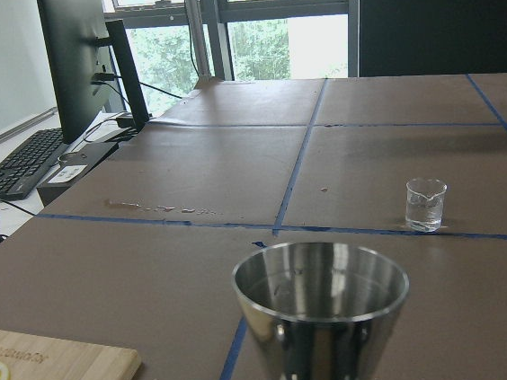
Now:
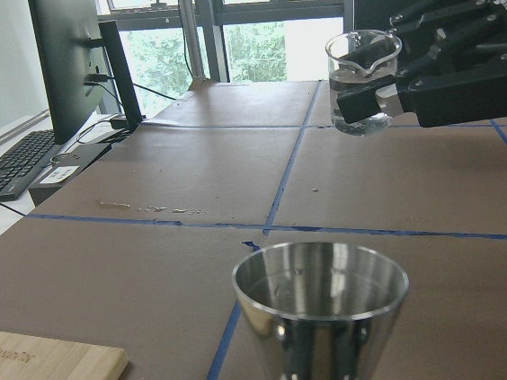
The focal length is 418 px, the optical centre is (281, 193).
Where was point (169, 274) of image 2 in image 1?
[179, 274]
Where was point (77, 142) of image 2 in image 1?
[84, 141]
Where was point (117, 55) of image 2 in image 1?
[124, 53]
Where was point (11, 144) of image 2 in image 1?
[17, 142]
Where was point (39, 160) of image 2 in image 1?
[46, 159]
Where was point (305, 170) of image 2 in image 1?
[313, 169]
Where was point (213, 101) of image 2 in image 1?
[220, 100]
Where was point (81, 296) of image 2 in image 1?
[92, 296]
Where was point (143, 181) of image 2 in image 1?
[151, 180]
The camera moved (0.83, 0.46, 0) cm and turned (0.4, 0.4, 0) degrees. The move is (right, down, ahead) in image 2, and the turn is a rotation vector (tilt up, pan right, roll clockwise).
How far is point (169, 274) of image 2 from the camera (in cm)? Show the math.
Match in image 1: (179, 274)
Lens distortion: small
Corrected for the turn = (179, 274) rotated by (-0.4, -0.4, 0) degrees = (176, 277)
Parallax in x = 176 − 169 = 7 px, too small to triangulate
Depth by eye ≈ 51.8 cm
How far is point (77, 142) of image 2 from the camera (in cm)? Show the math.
Match in image 1: (84, 141)
Lens distortion: small
Corrected for the turn = (84, 141) rotated by (-0.4, -0.4, 0) degrees = (81, 144)
Parallax in x = 81 − 77 = 4 px, too small to triangulate
Depth by eye ≈ 122.0 cm
